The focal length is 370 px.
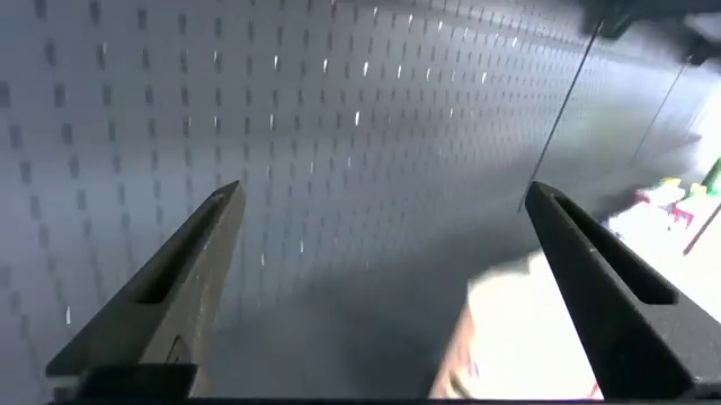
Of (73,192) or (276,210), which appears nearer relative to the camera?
(73,192)

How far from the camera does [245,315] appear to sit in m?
0.44

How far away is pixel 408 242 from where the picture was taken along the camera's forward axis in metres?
0.61

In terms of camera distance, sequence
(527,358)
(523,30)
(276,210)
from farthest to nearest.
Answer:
(523,30) > (276,210) > (527,358)

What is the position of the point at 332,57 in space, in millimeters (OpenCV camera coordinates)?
(-28, -157, 383)

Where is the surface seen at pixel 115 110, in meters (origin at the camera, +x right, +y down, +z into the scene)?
(-0.187, -0.075, 0.280)

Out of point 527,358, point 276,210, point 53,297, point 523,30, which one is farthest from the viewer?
point 523,30

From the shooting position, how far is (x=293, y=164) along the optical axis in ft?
1.33

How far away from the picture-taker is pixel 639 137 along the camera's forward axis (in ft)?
3.61

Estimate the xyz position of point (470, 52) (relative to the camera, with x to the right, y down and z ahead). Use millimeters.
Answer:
(151, -213, 503)

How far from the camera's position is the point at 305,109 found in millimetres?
388

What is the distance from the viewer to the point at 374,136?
0.47 metres

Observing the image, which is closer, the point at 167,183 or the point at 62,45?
the point at 62,45

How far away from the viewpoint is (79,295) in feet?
1.02

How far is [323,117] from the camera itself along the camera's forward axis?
1.334 ft

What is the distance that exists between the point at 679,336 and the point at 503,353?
178mm

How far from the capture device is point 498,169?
2.350 ft

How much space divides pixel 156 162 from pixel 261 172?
100 millimetres

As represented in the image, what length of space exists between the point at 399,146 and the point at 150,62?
31.0 cm

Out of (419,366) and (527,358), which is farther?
(419,366)

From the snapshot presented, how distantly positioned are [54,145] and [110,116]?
42 millimetres

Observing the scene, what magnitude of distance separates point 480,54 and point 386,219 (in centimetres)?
27.0

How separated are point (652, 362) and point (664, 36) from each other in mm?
1155
